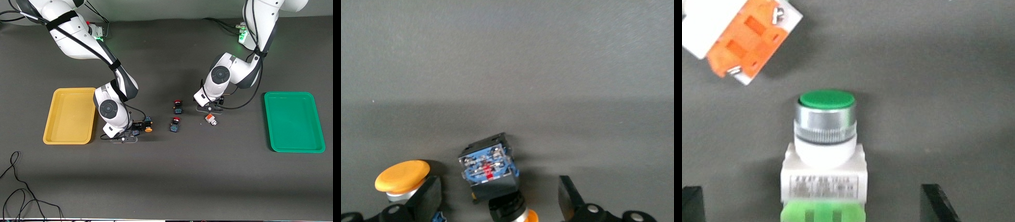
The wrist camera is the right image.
[INFO] fingertip-to-white-bodied green-capped plastic button seen at x=823, y=166 distance: 0.9in.
